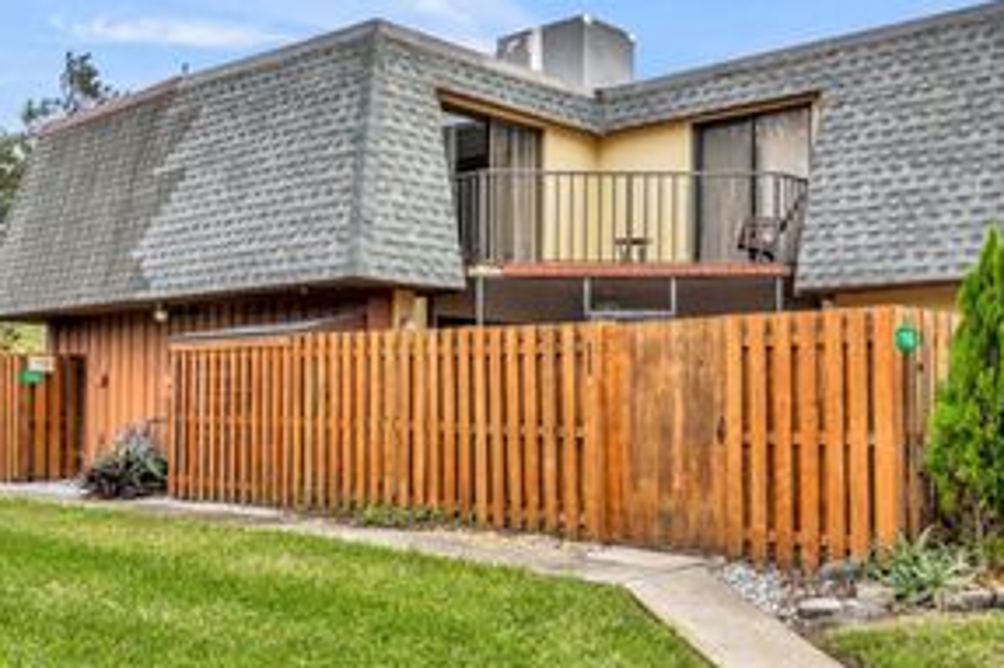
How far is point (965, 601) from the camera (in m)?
6.79
